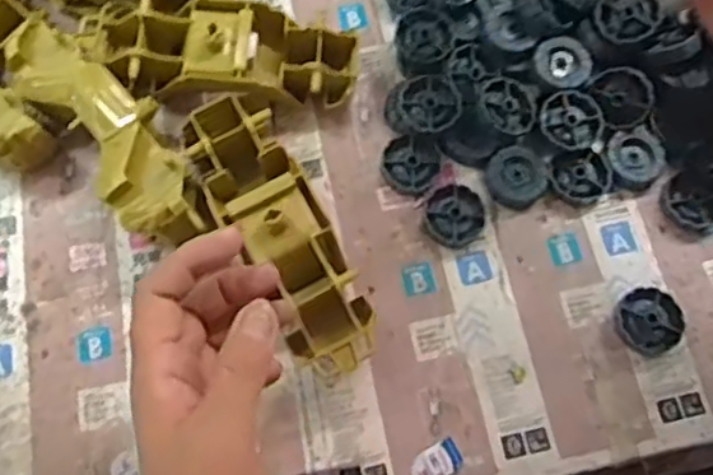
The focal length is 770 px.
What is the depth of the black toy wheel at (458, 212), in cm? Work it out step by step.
Endpoints: (454, 183), (454, 249)
Physical size ~ 4.2 cm
Apparent size = 249 - 183 = 66 px
Depth = focal length * physical size / apparent size = 770 * 4.2 / 66 = 49.0 cm
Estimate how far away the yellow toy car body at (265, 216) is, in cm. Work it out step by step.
Endpoints: (206, 101), (354, 367)
Physical size ~ 18.1 cm
Apparent size = sqrt((354 - 206)**2 + (367 - 101)**2) = 304 px
Depth = focal length * physical size / apparent size = 770 * 18.1 / 304 = 45.8 cm
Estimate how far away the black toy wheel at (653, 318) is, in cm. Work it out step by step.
Endpoints: (614, 322), (685, 322)
Physical size ~ 4.3 cm
Apparent size = 685 - 614 = 71 px
Depth = focal length * physical size / apparent size = 770 * 4.3 / 71 = 46.6 cm
